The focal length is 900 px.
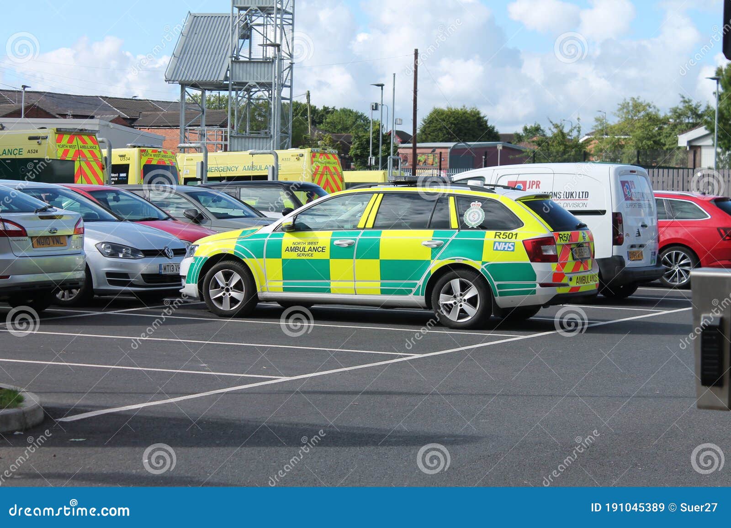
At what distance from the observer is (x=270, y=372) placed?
773cm

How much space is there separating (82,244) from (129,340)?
7.24 feet

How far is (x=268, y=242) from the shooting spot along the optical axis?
435 inches

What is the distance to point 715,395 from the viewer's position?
2.60m

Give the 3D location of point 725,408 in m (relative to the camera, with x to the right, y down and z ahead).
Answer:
(1.02, 0.41, 2.55)

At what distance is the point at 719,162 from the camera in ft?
140

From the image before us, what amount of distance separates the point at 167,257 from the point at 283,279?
216cm

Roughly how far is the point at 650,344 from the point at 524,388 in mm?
2907

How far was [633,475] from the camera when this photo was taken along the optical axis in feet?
15.8

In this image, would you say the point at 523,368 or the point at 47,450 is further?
the point at 523,368

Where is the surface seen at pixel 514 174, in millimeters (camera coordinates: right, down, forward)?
(2314, -1401, 14000)

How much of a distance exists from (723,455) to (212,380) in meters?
3.97

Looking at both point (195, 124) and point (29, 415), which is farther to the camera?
point (195, 124)

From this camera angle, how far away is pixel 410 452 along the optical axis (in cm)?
522

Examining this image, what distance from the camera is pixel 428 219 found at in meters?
10.4

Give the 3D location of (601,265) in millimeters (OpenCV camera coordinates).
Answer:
(3310, 19, 12617)

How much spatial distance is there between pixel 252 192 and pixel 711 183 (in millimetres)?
17000

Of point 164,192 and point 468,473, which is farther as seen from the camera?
point 164,192

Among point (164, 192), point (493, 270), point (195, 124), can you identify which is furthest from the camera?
point (195, 124)

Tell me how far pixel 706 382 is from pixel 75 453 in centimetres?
380

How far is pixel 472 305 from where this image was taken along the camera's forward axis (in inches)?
398

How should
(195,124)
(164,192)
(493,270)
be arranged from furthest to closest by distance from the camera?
(195,124), (164,192), (493,270)

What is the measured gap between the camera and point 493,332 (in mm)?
10086
